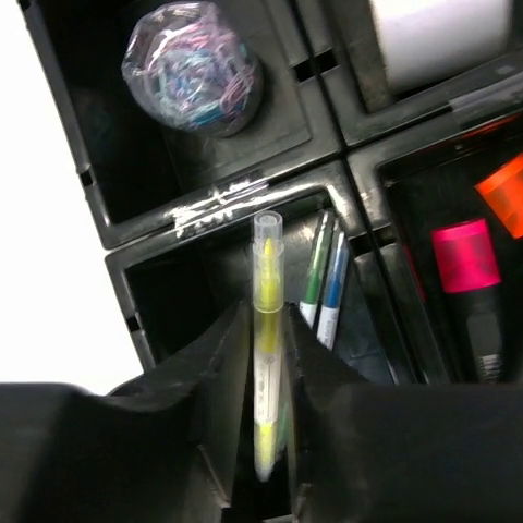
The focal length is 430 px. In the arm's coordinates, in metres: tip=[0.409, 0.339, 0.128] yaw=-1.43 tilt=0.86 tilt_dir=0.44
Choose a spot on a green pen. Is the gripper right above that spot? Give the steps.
Green pen: at (323, 233)
Where the gripper would land: (264, 313)
Error right in the picture ≈ -0.001 m
Error up in the picture ≈ 0.026 m
Picture right, in the arm's axes = (cos(yaw), sin(yaw)) = (cos(-1.43), sin(-1.43)) = (0.140, -0.990)
Picture up, in the arm's axes = (-sin(yaw), cos(yaw)) = (0.990, 0.140)
Move = error right * picture right + error up * picture up = -0.001 * (0.140, -0.990) + 0.026 * (0.990, 0.140) = (0.026, 0.005) m
Goal = tip + move = (0.409, 0.339) + (0.026, 0.005) = (0.435, 0.344) m
Distance to move = sqrt(0.026^2 + 0.005^2) = 0.026 m
Lined up (within 0.02 m)? 0.026 >= 0.02, so no
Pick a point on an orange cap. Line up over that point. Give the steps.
Orange cap: at (519, 195)
Where the gripper would land: (264, 313)
Error right in the picture ≈ 0.094 m
Error up in the picture ≈ 0.045 m
Picture right, in the arm's axes = (cos(yaw), sin(yaw)) = (cos(-1.43), sin(-1.43)) = (0.140, -0.990)
Picture up, in the arm's axes = (-sin(yaw), cos(yaw)) = (0.990, 0.140)
Move = error right * picture right + error up * picture up = 0.094 * (0.140, -0.990) + 0.045 * (0.990, 0.140) = (0.058, -0.087) m
Goal = tip + move = (0.409, 0.339) + (0.058, -0.087) = (0.467, 0.252) m
Distance to move = sqrt(0.058^2 + (-0.087)^2) = 0.105 m
Lined up before the move (within 0.02 m)? 0.105 >= 0.02, so no
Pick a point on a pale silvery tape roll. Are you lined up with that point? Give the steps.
Pale silvery tape roll: at (432, 40)
Where the gripper would land: (264, 313)
Error right in the picture ≈ 0.053 m
Error up in the picture ≈ 0.099 m
Picture right, in the arm's axes = (cos(yaw), sin(yaw)) = (cos(-1.43), sin(-1.43)) = (0.140, -0.990)
Picture up, in the arm's axes = (-sin(yaw), cos(yaw)) = (0.990, 0.140)
Move = error right * picture right + error up * picture up = 0.053 * (0.140, -0.990) + 0.099 * (0.990, 0.140) = (0.105, -0.039) m
Goal = tip + move = (0.409, 0.339) + (0.105, -0.039) = (0.514, 0.300) m
Distance to move = sqrt(0.105^2 + (-0.039)^2) = 0.112 m
Lined up (within 0.02 m)? 0.112 >= 0.02, so no
